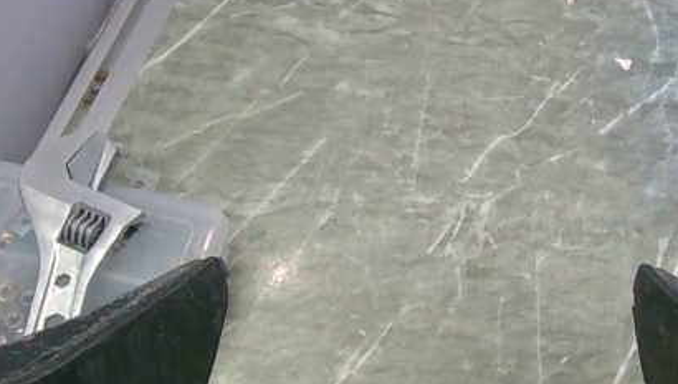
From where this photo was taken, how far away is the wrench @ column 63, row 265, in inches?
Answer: 14.5 inches
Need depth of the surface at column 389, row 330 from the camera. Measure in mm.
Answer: 404 millimetres
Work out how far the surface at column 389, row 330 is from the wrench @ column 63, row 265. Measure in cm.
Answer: 16.9 centimetres
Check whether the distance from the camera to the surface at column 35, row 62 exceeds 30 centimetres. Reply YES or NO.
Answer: YES
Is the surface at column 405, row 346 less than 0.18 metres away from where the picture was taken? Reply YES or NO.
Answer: NO
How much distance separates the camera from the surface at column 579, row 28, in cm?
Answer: 51.4 centimetres
